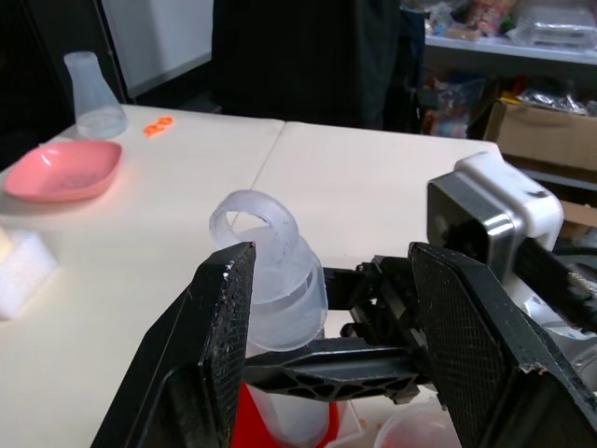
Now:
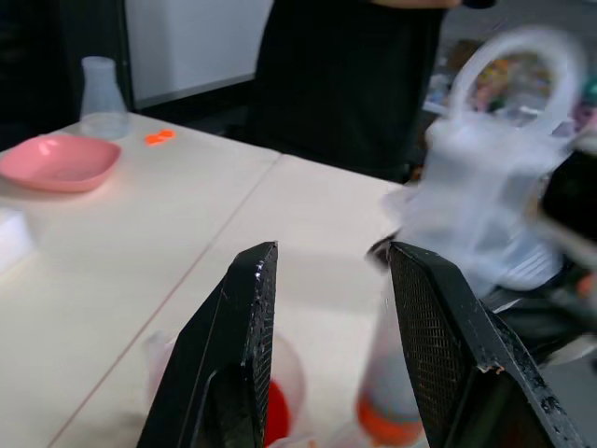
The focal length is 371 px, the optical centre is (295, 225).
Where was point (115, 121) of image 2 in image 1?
[110, 117]
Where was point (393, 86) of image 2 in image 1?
[393, 28]
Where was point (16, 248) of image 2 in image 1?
[38, 268]
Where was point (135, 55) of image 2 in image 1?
[118, 41]
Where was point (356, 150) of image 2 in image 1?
[363, 105]
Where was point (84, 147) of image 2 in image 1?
[85, 150]
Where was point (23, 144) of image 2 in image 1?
[25, 157]
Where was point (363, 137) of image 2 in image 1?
[368, 90]
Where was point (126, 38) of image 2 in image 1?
[105, 25]
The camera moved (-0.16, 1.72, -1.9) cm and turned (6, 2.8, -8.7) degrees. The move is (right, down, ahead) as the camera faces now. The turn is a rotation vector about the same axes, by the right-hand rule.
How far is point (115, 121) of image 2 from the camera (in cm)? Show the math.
In image 1: (110, 117)
Lens distortion: small
Corrected for the turn = (110, 117) rotated by (-6, -2.8, 8.7) degrees = (108, 128)
Disparity in x = 108 - 115 = -7 px, too small to triangulate
Estimated depth ≈ 66.3 cm
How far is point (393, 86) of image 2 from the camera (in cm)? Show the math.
In image 1: (393, 28)
Lens distortion: small
Corrected for the turn = (393, 28) rotated by (-6, -2.8, 8.7) degrees = (394, 92)
Disparity in y = 92 - 86 = 6 px, too small to triangulate
Estimated depth ≈ 80.9 cm
